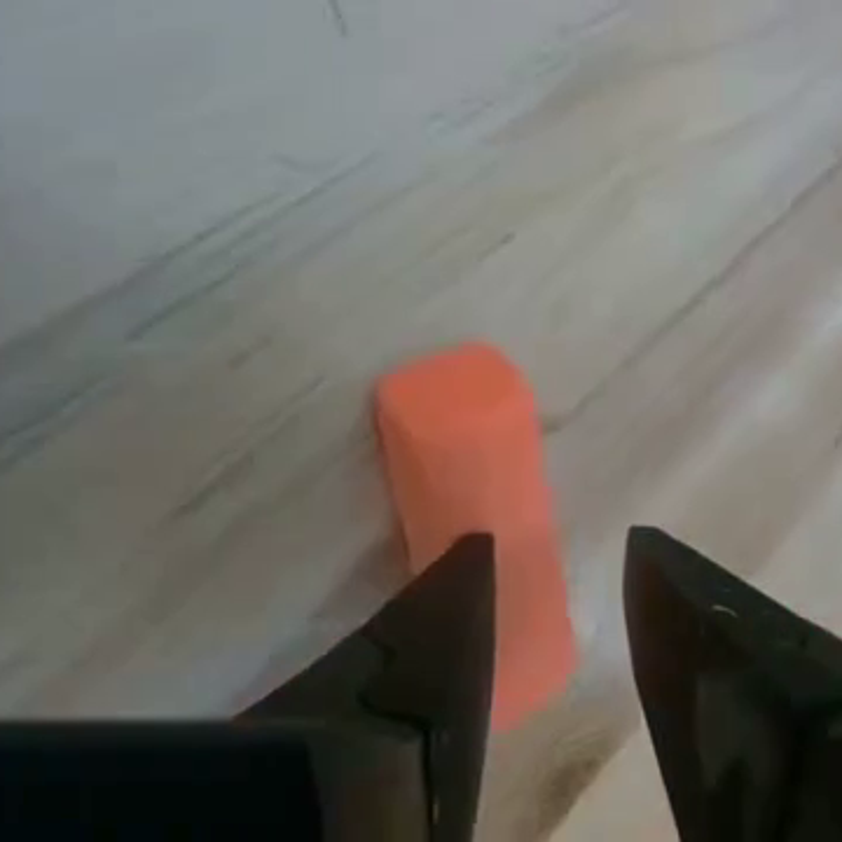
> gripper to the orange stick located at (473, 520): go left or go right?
left
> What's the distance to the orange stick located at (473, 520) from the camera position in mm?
around 111 mm
